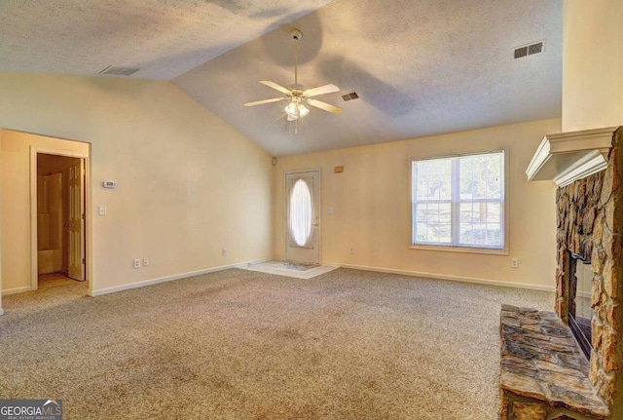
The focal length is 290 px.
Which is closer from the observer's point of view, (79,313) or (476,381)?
(476,381)

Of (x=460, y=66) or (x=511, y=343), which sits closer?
(x=511, y=343)

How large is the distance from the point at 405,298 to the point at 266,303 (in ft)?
6.04

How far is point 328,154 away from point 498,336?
4.46m

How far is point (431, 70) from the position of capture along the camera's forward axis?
12.0ft

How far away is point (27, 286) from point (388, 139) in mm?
6256

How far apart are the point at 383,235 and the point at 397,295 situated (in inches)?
66.6

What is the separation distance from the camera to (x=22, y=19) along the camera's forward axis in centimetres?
226

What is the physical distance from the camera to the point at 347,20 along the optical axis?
3168 millimetres

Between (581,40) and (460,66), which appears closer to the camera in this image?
(581,40)

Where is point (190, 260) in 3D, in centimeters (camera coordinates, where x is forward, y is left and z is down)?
(530, 218, 91)

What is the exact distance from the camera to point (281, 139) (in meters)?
6.18

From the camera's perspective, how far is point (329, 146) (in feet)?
19.9

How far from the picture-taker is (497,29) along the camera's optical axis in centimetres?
298

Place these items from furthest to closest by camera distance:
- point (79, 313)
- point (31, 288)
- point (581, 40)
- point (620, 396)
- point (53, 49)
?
point (31, 288)
point (79, 313)
point (53, 49)
point (581, 40)
point (620, 396)

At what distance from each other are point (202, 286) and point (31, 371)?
2438 mm

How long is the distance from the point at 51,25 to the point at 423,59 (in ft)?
12.0

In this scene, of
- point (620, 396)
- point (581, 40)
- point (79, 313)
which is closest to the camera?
point (620, 396)

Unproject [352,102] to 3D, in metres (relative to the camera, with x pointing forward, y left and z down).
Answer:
(4.60, -0.65, -1.67)

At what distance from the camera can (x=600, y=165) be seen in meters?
1.51

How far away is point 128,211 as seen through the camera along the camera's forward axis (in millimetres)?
4496

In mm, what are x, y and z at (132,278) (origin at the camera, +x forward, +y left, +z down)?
(4520, 2742, 1046)

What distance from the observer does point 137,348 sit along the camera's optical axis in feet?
8.34
